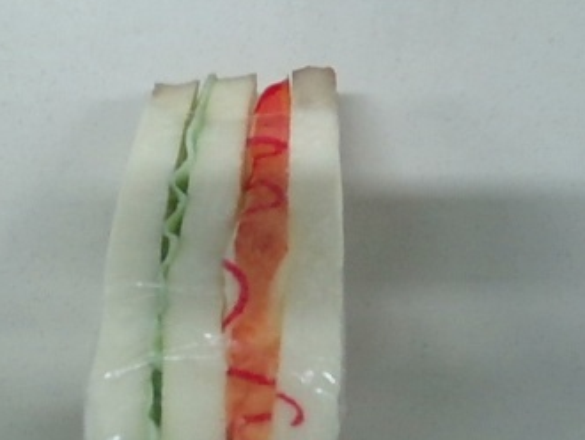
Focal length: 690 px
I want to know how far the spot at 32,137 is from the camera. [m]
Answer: 0.20 m, roughly.
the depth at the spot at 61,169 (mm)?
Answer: Estimated at 203 mm.
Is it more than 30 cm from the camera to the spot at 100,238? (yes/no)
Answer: no
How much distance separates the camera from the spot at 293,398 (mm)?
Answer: Roughly 127 mm.
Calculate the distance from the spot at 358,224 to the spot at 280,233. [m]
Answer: That's roughly 0.07 m.
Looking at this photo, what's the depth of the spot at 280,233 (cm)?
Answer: The spot at 280,233 sits about 14 cm away.
